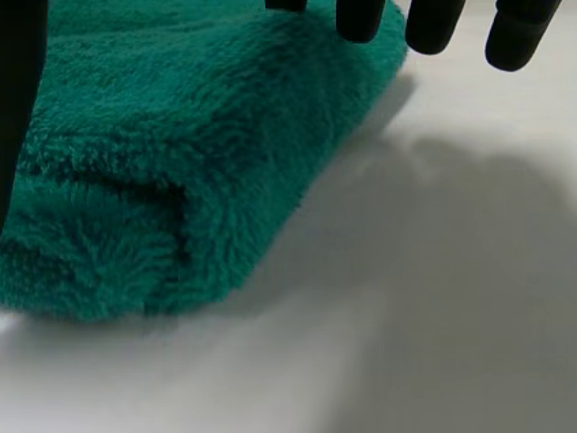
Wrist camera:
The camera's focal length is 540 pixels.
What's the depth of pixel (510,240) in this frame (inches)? ~5.6 in
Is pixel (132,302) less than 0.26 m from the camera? Yes
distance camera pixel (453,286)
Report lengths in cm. ~12.5 cm
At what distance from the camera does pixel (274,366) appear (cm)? ~10.9 cm
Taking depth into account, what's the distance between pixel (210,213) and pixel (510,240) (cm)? ~7.8 cm
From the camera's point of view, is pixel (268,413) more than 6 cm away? Yes
